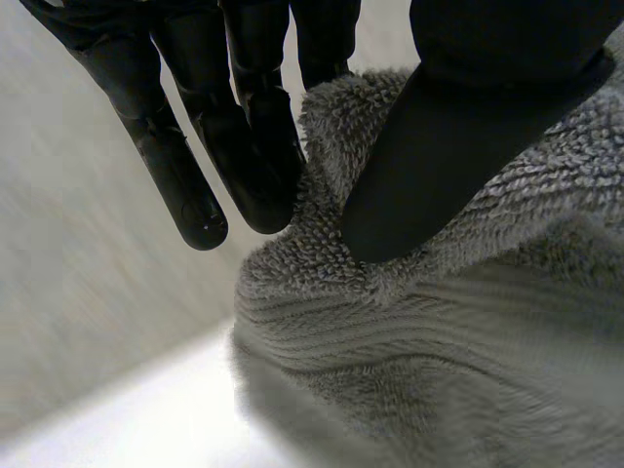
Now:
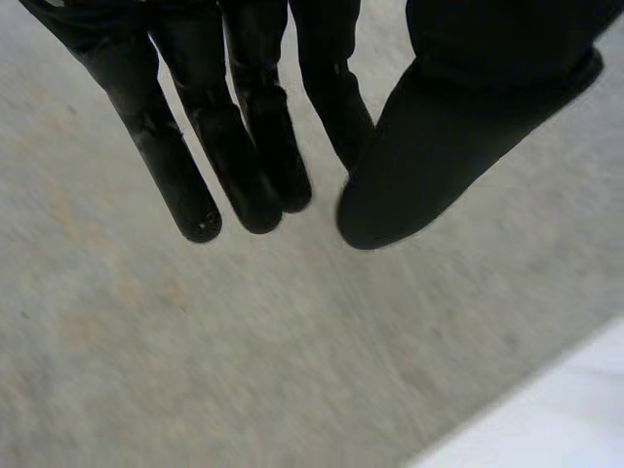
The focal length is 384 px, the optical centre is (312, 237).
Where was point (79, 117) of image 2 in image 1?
out of view
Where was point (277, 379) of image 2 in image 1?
[55, 241]
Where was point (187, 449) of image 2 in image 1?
out of view
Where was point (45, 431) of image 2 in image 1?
out of view
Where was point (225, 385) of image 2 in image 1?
out of view
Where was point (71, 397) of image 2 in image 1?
out of view
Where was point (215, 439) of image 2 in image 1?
out of view
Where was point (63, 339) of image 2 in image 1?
out of view
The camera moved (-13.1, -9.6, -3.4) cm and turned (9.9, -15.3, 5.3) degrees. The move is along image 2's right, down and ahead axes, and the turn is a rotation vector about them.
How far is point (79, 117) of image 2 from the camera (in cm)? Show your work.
Match in image 1: out of view, so can't triangulate
Depth ≈ 60.4 cm
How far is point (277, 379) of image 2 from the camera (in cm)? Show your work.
Match in image 1: (55, 241)
Lens distortion: small
Corrected for the turn = (55, 241) rotated by (-9.9, 15.3, -5.3) degrees = (184, 321)
Shift in x = 184 - 277 = -93 px
Pixels from centre = 184 - 312 = -128 px
Depth = (focal length · move right - pixels from centre · move ahead) / shift = (384 · (-13.1) - (-128) · (-3.4)) / (-93) = (-5030.4 - 435.2) / (-93) = -5465.6 / (-93) = 58.8 cm
